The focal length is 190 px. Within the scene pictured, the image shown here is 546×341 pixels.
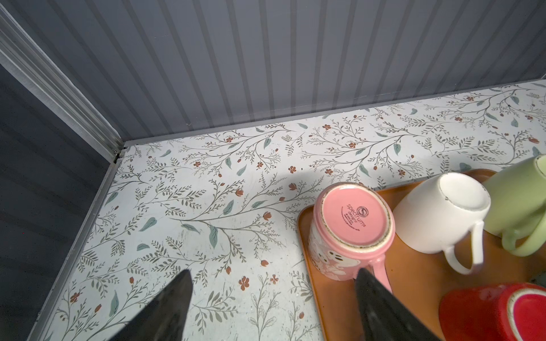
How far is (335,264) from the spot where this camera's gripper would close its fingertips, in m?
0.16

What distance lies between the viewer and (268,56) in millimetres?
408

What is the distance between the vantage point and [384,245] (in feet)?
0.63

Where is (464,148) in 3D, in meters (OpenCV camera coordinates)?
(0.393, -0.041, 0.391)

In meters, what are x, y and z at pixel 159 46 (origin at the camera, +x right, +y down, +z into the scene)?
(-0.223, -0.229, 0.376)

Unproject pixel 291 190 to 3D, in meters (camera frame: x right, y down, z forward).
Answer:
(0.035, 0.036, 0.370)

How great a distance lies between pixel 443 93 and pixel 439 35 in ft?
0.49

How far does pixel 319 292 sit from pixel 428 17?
1.721ft

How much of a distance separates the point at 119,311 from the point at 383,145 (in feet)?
1.77

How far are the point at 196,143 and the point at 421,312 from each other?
49.6 centimetres

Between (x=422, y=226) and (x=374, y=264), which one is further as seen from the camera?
(x=422, y=226)

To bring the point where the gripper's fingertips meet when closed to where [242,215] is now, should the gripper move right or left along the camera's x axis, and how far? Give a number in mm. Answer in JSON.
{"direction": "left", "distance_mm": 55}

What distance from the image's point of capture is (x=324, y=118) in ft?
1.57

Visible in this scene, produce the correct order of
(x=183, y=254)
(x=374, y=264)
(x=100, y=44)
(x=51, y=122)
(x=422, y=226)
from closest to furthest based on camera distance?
(x=374, y=264) < (x=422, y=226) < (x=183, y=254) < (x=100, y=44) < (x=51, y=122)

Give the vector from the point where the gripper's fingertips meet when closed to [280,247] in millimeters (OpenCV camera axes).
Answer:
(12, 67, 216)

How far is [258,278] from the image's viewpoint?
0.29 metres

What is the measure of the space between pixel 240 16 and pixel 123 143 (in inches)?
17.35

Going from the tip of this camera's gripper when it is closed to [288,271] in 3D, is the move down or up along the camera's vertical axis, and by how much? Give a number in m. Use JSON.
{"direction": "down", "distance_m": 0.094}

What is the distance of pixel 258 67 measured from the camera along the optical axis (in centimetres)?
42.4

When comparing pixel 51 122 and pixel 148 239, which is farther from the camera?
pixel 51 122

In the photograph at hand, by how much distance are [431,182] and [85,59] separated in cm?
63.3

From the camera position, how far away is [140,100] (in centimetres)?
45.2

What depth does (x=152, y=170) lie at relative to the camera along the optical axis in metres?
0.43

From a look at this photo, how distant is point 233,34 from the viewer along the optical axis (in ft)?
1.22

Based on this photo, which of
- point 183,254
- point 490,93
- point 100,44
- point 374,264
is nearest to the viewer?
point 374,264

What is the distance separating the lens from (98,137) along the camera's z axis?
0.47 metres

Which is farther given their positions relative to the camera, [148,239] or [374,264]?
[148,239]
